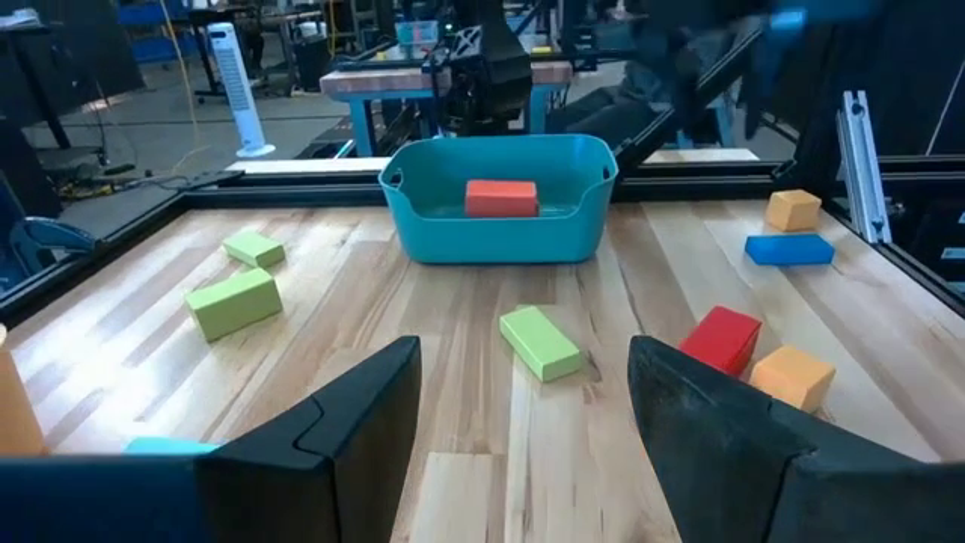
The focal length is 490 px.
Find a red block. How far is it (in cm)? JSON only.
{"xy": [721, 340], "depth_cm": 29.0}
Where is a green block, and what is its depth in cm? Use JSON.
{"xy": [548, 352], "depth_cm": 31.4}
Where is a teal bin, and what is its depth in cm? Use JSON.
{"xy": [567, 160], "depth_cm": 50.0}
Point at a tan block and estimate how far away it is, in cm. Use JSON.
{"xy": [792, 376], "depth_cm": 26.3}
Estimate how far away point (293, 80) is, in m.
4.98
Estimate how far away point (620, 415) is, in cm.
28.4
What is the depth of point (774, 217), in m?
0.47
